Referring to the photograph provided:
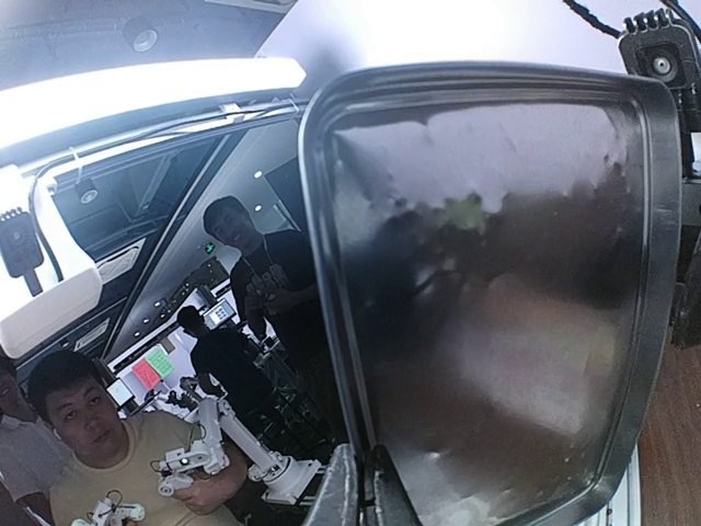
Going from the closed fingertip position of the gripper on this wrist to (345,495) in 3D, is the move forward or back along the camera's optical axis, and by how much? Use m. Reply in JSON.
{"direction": "back", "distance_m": 0.025}

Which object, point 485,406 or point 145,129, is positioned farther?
point 145,129

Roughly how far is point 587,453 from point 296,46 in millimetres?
806

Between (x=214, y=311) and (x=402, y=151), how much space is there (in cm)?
366.5

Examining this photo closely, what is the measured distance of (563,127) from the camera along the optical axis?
0.289ft

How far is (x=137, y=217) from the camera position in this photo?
13.845 ft

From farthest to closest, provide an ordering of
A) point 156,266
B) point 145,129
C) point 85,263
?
point 156,266
point 145,129
point 85,263

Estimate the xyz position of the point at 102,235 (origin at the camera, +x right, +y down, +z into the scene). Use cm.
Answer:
(-303.5, -30.1, 372.9)

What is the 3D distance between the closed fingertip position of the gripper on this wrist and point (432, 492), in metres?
0.033

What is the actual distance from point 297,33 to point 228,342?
2451 millimetres

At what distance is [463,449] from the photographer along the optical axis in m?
0.102

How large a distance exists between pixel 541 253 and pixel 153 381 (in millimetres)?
3977

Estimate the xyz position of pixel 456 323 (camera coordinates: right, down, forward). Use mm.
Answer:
(26, 17, 94)

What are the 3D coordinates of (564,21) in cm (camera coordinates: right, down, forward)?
(33.7, -38.6, 44.9)

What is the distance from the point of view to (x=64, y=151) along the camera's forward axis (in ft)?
0.971

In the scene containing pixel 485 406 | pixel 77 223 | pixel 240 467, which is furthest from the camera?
pixel 77 223

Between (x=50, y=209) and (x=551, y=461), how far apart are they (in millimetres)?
405

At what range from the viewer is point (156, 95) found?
36.4 centimetres

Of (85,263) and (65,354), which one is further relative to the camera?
(65,354)

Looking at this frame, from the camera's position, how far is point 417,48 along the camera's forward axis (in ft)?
1.930

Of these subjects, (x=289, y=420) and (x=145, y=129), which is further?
(x=289, y=420)

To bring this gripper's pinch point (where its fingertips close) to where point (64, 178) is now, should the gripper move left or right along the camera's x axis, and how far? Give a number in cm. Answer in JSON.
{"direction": "left", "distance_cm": 30.4}

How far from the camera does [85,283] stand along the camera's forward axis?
0.259 m

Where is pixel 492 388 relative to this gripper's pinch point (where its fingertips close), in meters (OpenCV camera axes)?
(0.039, -0.017, 0.009)

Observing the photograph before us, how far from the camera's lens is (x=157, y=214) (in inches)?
172.90

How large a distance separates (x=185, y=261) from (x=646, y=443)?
519.2cm

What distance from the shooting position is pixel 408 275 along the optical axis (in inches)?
3.43
